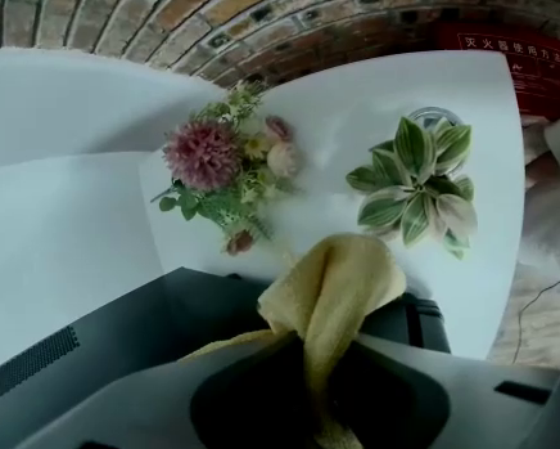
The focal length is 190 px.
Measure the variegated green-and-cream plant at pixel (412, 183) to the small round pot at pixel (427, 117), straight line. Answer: 93 millimeters
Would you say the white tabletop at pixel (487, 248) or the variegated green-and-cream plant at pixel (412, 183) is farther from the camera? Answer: the white tabletop
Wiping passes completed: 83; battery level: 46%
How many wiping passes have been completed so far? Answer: So far, 83 wiping passes have been completed.
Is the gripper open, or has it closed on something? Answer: The gripper is closed on a piece of fabric.
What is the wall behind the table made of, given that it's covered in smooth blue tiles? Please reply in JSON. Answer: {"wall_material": "brick", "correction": "The wall is not smooth blue tile; it is made of bricks."}
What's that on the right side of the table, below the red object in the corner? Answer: It is a leafy plant with green leaves edged in pale cream.
